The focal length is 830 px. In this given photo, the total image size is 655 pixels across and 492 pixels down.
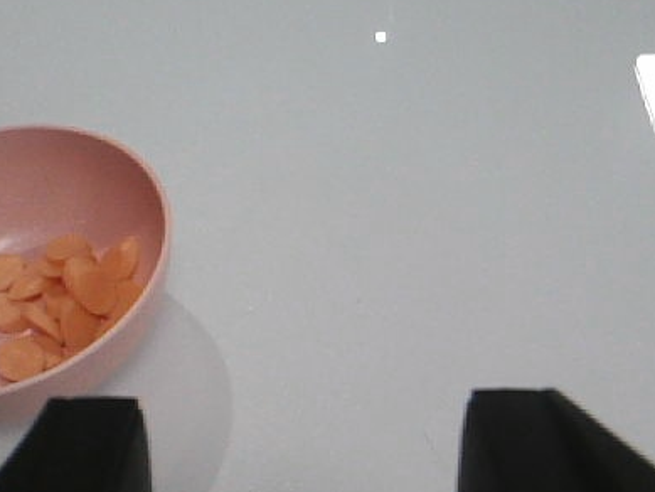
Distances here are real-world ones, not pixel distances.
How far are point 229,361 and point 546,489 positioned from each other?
26.1 cm

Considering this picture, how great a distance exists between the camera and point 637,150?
16.67 inches

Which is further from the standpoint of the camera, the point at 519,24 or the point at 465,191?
the point at 519,24

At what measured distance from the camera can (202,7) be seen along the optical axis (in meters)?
0.51

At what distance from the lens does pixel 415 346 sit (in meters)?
0.35

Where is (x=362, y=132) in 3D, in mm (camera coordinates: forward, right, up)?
(432, 18, 59)

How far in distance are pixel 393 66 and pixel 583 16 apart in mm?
121

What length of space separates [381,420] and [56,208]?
0.17m

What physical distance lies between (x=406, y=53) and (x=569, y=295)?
7.11 inches

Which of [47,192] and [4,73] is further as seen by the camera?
[4,73]

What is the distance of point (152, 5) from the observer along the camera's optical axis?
1.667 ft

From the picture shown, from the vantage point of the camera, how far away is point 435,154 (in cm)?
42.2

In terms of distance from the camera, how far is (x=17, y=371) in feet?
1.07

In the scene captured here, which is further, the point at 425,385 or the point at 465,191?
the point at 465,191

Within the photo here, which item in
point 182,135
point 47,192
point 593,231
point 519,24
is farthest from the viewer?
point 519,24

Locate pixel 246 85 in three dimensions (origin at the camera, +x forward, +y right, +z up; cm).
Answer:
(45.8, -4.5, 9.0)

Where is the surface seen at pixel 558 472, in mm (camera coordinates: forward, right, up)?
(92, 25, -24)

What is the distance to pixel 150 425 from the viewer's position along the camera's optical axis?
0.32 meters

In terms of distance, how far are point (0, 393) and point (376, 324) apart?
0.510 ft

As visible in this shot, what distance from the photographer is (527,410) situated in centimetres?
10.4

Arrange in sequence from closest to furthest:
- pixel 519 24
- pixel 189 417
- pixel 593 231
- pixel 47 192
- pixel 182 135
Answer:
1. pixel 189 417
2. pixel 47 192
3. pixel 593 231
4. pixel 182 135
5. pixel 519 24

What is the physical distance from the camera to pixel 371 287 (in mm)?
368

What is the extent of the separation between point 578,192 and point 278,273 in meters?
0.15
